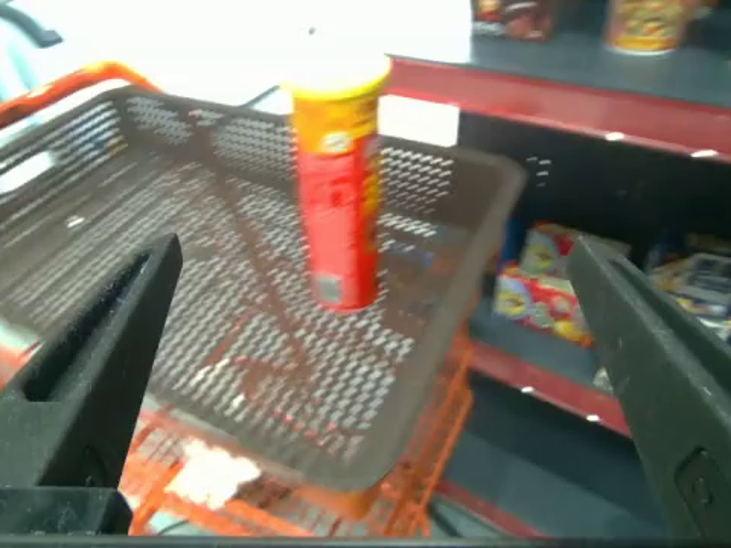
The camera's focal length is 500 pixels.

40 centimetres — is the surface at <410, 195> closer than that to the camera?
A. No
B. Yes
A. No
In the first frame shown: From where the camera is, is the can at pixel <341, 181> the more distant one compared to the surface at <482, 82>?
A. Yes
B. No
B. No
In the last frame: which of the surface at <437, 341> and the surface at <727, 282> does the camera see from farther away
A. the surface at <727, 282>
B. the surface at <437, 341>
A. the surface at <727, 282>
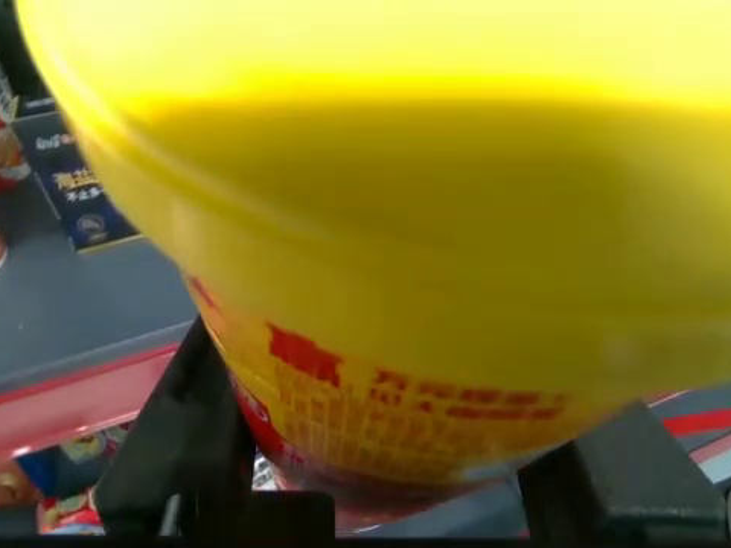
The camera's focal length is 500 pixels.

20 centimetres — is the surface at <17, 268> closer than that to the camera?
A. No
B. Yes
A. No
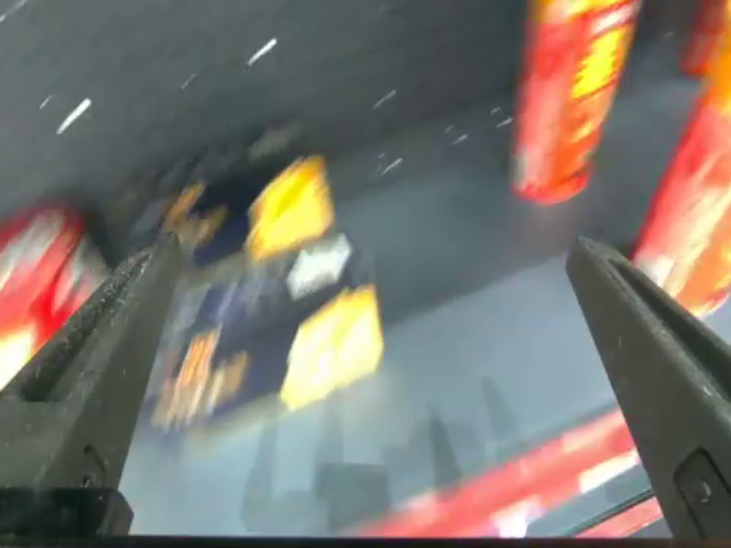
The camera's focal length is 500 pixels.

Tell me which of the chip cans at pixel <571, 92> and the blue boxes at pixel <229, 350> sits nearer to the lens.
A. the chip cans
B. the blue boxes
B. the blue boxes
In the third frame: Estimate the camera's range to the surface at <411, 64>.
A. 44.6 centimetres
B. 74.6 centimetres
A. 44.6 centimetres
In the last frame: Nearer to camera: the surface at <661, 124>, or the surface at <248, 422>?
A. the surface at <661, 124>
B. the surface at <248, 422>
B. the surface at <248, 422>
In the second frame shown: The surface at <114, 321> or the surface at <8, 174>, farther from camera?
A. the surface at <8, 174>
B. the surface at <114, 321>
A. the surface at <8, 174>
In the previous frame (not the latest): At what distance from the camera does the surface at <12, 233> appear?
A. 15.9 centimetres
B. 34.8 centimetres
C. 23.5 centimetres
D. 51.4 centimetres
B. 34.8 centimetres
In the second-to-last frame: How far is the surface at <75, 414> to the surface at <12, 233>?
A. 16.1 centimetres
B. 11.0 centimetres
A. 16.1 centimetres
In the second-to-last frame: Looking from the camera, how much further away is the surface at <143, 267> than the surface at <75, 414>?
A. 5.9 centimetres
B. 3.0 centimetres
A. 5.9 centimetres
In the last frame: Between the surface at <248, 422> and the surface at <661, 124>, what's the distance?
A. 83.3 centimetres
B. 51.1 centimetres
B. 51.1 centimetres
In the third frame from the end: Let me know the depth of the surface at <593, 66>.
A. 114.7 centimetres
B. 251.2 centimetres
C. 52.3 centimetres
C. 52.3 centimetres
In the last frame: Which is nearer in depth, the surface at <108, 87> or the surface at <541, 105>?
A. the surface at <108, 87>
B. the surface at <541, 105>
A. the surface at <108, 87>
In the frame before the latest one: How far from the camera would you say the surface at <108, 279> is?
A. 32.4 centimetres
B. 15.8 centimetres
A. 32.4 centimetres
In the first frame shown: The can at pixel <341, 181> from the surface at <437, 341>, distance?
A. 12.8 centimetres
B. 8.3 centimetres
A. 12.8 centimetres
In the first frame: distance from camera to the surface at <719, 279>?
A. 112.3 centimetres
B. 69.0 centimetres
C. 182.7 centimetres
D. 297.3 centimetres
B. 69.0 centimetres
